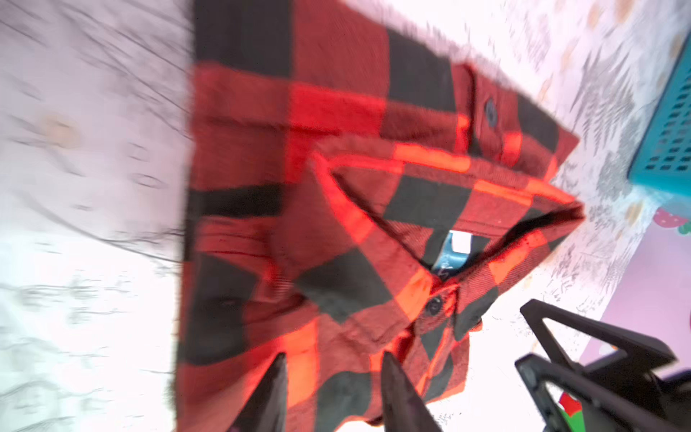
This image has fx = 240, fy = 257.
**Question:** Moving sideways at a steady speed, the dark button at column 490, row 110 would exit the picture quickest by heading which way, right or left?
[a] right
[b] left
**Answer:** [a] right

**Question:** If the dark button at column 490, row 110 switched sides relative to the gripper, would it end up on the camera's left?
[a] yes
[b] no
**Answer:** [a] yes

